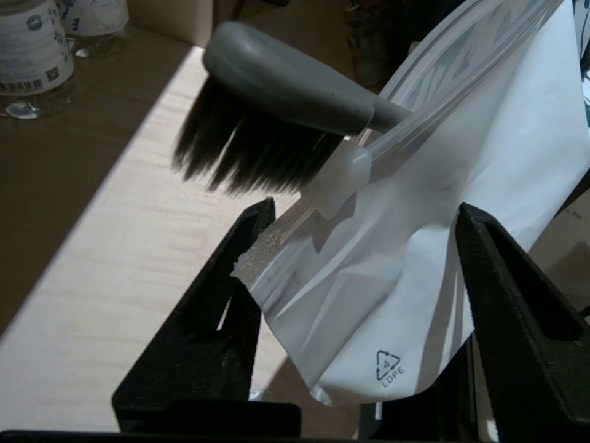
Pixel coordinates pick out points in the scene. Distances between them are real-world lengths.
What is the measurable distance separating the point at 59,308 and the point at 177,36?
0.272 metres

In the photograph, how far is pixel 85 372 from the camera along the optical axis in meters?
0.220

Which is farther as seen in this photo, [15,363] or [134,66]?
[134,66]

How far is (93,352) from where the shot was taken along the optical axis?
0.226 m

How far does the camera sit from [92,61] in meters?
0.354

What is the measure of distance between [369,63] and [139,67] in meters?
1.498

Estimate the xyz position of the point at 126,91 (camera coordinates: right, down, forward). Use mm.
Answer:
(-136, -106, 343)

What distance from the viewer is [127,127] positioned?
322 millimetres

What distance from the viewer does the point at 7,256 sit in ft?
0.816

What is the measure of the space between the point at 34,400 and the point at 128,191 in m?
0.137

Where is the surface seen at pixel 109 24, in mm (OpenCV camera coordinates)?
(-148, -158, 339)

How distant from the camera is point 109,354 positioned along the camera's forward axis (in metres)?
0.227

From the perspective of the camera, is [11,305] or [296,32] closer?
[11,305]

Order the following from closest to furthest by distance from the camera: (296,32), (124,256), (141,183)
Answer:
(124,256) < (141,183) < (296,32)

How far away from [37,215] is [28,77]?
0.092m

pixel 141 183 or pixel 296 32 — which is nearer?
pixel 141 183

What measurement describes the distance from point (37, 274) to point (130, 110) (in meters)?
0.148

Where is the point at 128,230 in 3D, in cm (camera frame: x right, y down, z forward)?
(-10.7, 0.6, 27.2)

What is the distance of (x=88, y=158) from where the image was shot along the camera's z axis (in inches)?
11.75

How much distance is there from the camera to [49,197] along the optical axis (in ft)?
0.903

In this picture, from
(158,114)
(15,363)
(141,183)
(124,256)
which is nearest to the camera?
(15,363)

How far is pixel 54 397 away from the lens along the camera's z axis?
0.694ft

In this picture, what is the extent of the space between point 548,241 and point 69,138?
1.319ft
